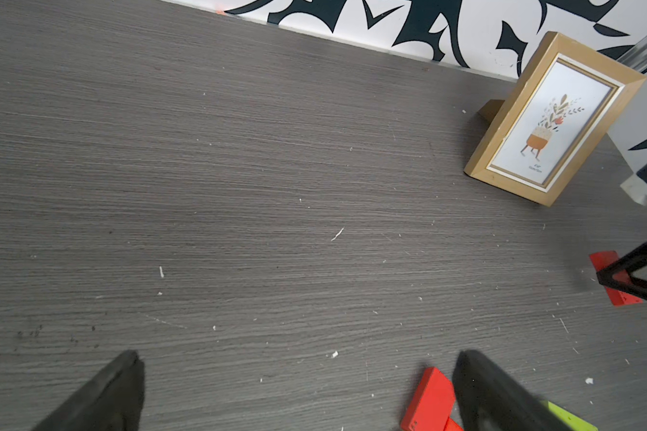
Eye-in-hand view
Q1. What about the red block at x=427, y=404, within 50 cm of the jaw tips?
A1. Yes.

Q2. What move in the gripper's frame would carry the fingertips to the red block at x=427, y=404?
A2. Right: 12.1 cm, down: 20.9 cm, forward: 11.7 cm.

